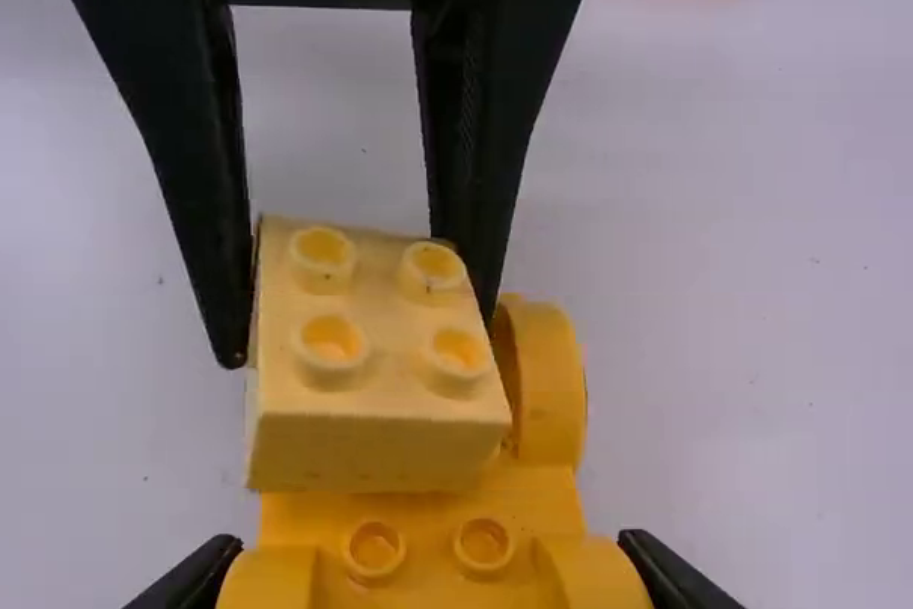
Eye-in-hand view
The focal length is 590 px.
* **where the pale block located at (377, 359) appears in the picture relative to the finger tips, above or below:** above
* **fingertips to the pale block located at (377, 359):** 1.5 in
